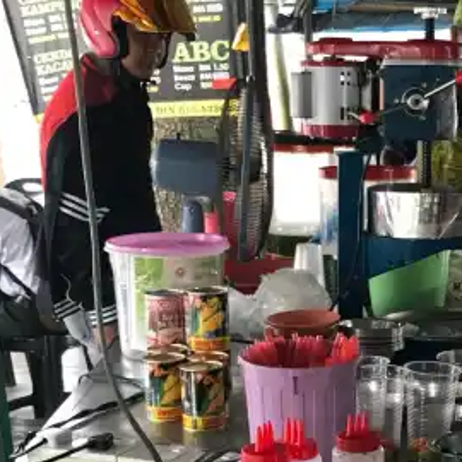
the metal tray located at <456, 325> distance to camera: 2.71 metres
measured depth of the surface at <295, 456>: 1.93 metres
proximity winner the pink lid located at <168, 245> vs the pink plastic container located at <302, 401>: The pink plastic container
